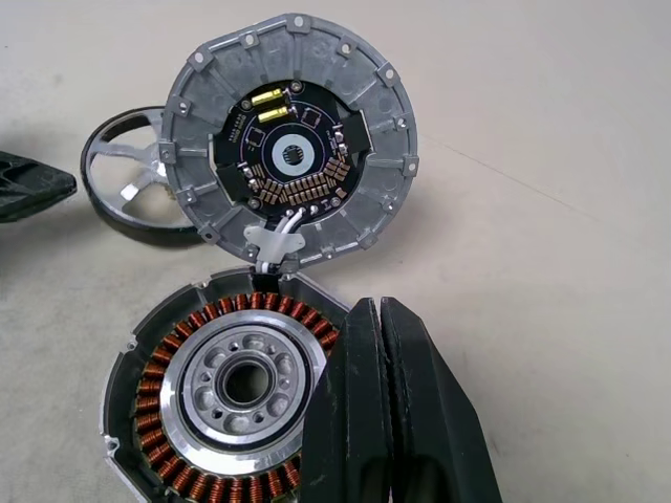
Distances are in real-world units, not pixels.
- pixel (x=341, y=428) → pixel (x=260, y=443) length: 0.069 meters
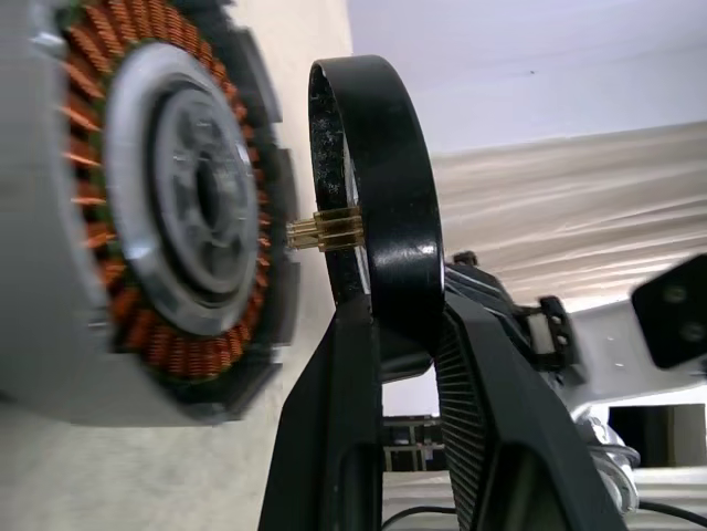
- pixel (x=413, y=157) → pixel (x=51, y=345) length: 0.068 meters
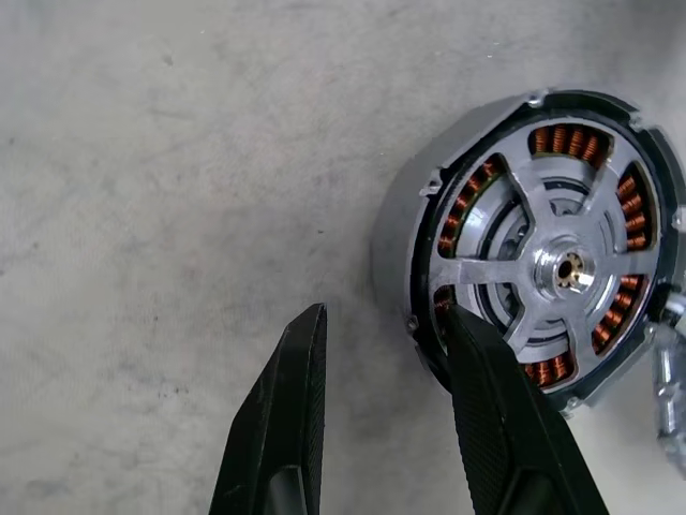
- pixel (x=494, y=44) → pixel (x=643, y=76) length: 0.062 meters
